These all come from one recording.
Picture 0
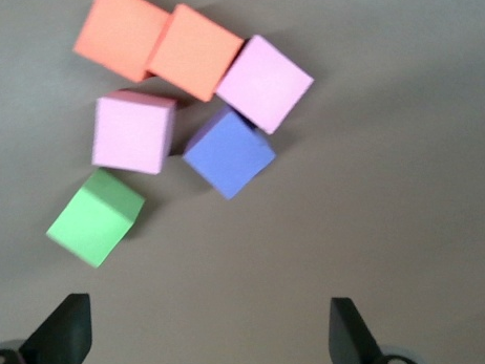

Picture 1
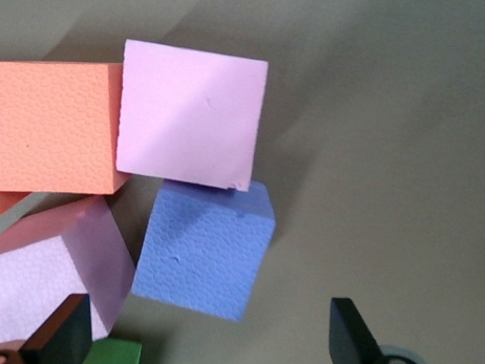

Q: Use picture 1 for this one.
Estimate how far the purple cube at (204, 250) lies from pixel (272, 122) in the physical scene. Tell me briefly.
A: Close to 8.9 centimeters.
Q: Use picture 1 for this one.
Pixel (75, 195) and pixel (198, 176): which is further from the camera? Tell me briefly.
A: That's pixel (75, 195).
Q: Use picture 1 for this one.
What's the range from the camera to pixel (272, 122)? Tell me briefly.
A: Roughly 24.4 centimeters from the viewpoint.
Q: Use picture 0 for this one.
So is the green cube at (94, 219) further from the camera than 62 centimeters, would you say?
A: No.
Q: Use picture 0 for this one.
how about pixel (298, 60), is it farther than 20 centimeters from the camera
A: Yes.
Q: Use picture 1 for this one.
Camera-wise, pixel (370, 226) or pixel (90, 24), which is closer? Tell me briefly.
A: Pixel (90, 24) sits closer.
